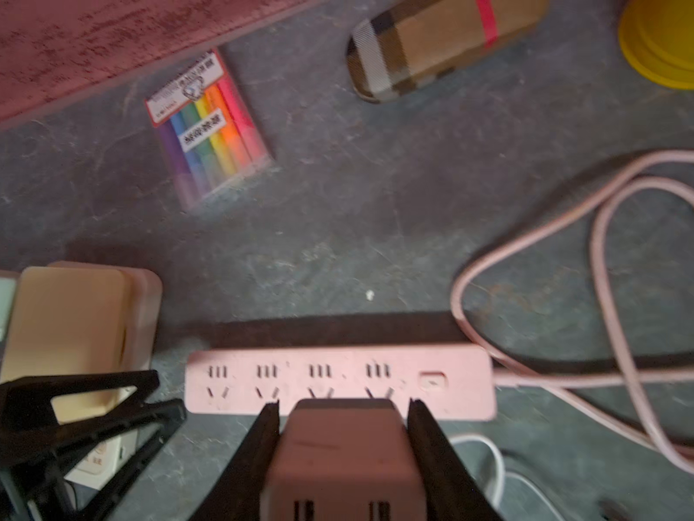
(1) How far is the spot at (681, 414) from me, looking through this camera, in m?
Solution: Estimated at 0.199 metres.
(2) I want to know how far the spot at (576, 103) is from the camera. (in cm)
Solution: Maybe 23.6 centimetres.
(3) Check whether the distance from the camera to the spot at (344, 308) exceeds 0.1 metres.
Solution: yes
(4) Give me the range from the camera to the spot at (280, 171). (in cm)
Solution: The depth is 27.5 centimetres.
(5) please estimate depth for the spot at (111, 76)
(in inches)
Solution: Roughly 13.8 inches from the viewpoint.
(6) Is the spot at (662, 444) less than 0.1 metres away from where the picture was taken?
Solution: no
